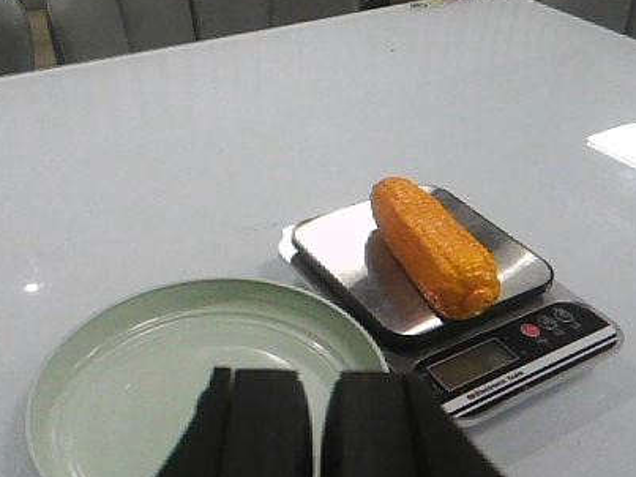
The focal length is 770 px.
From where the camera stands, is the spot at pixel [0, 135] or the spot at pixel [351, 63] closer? spot at pixel [0, 135]
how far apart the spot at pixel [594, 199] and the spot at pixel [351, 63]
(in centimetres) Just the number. 35.1
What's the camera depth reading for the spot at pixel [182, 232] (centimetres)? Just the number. 60.3
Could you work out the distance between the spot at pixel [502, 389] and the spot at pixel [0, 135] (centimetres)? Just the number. 52.8
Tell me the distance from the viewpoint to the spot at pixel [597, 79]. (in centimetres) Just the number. 87.4
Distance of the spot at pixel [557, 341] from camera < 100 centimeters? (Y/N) Y
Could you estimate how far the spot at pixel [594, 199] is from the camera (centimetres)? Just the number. 65.9
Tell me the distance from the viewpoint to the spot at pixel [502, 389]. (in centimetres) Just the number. 44.0
